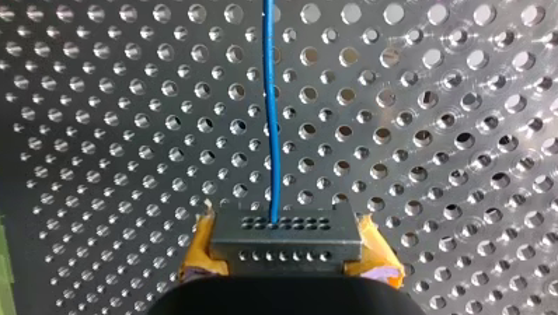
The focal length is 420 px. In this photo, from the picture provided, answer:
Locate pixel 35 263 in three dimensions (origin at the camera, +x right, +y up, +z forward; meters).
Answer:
(-0.183, -0.080, 0.317)

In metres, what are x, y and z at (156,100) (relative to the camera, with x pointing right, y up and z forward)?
(-0.072, 0.034, 0.248)

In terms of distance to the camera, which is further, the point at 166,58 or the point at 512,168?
the point at 166,58

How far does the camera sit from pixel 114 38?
0.241m

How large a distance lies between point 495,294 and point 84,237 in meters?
0.268

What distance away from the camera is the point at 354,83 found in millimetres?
219

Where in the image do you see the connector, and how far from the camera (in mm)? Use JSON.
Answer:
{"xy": [285, 237], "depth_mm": 112}

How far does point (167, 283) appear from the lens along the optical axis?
0.295m

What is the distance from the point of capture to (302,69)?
223 mm

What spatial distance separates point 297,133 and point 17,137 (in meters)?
0.189

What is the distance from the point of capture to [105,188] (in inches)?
10.95

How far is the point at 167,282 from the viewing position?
294mm

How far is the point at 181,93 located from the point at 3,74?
0.392ft

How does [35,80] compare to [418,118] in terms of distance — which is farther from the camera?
[35,80]

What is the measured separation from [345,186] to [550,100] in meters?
0.108

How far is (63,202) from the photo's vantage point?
0.952 feet

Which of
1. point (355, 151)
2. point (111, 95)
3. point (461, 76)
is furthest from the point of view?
point (111, 95)

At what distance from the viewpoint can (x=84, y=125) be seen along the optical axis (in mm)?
265
